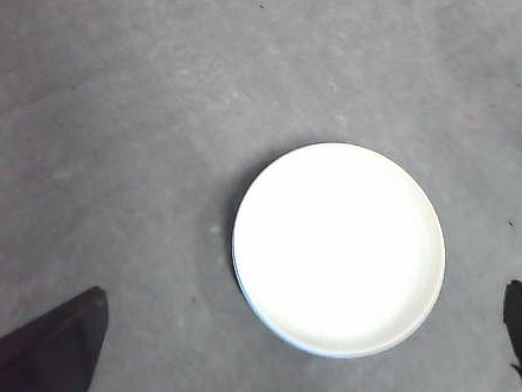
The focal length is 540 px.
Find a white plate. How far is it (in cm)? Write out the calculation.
Location: (337, 249)
Opposite edges: (339, 143), (339, 357)
Size in the image = 357 - 143 = 214 px
True size: about 20.4 cm
Distance = focal length * true size / size in the image = 540 * 20.4 / 214 = 51.5 cm
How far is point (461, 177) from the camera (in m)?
0.599
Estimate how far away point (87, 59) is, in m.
0.545
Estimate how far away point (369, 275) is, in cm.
51.7
